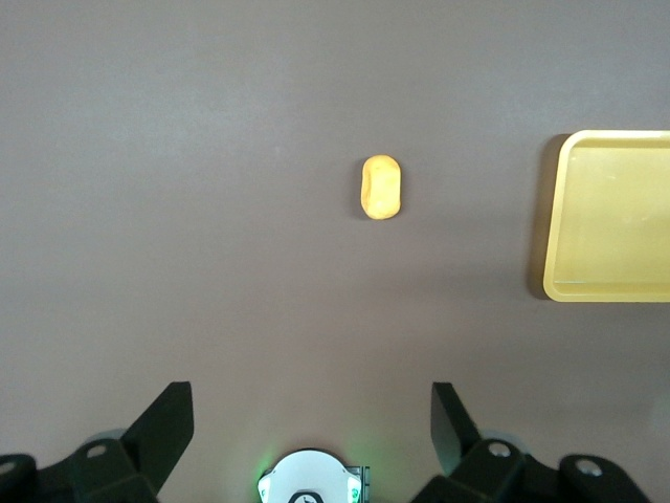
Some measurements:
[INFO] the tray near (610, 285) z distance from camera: 65 cm.
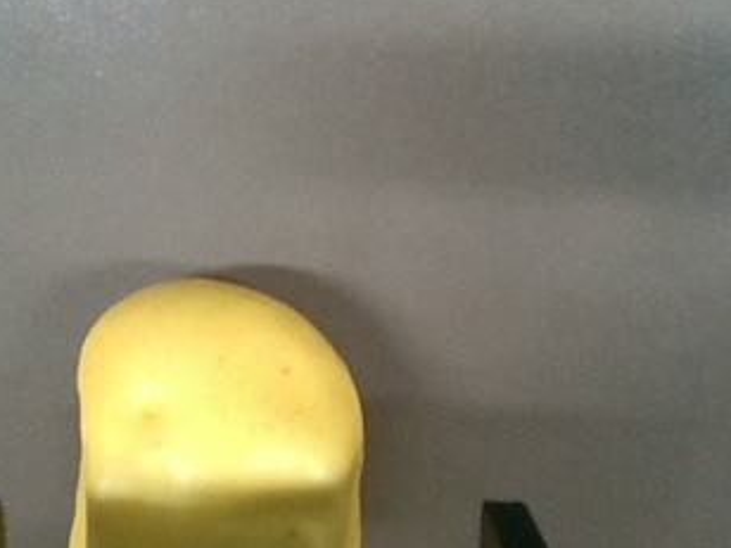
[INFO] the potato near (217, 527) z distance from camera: 15 cm.
